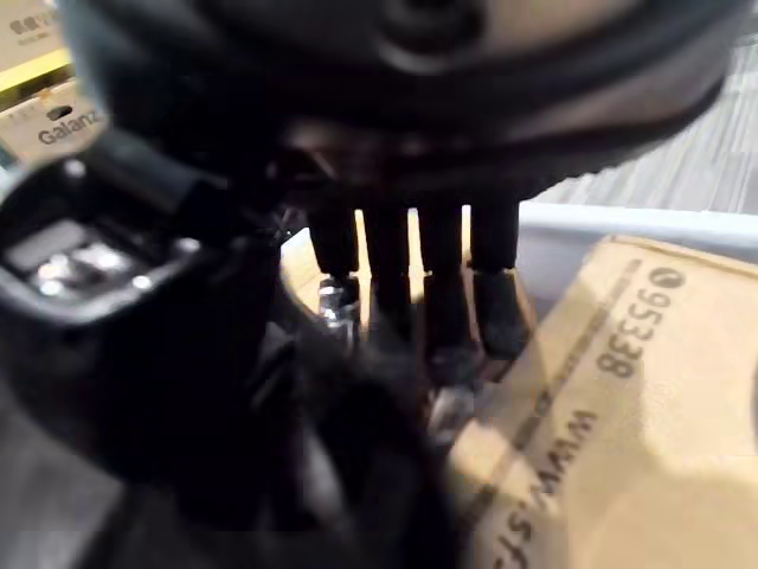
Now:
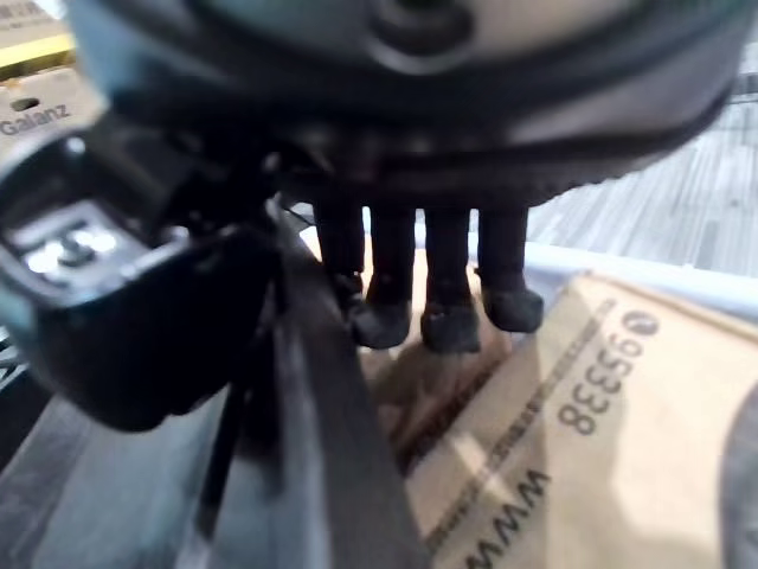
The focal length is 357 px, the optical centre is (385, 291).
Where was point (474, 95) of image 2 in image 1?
on the gripper
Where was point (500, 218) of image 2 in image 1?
on the gripper
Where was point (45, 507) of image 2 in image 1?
hidden
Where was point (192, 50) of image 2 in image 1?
on the gripper
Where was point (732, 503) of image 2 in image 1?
out of view
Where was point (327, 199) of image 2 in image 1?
on the gripper
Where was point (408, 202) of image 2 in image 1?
on the gripper
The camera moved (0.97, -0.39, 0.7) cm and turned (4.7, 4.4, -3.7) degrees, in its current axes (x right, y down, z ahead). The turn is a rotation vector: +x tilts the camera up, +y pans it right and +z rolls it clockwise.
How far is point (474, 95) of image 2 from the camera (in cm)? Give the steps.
Same point in image 1: it moves with the camera, so can't triangulate
Estimated depth ≈ 4.9 cm
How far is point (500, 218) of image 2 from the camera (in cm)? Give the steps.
Same point in image 1: it moves with the camera, so can't triangulate
Estimated depth ≈ 9.6 cm
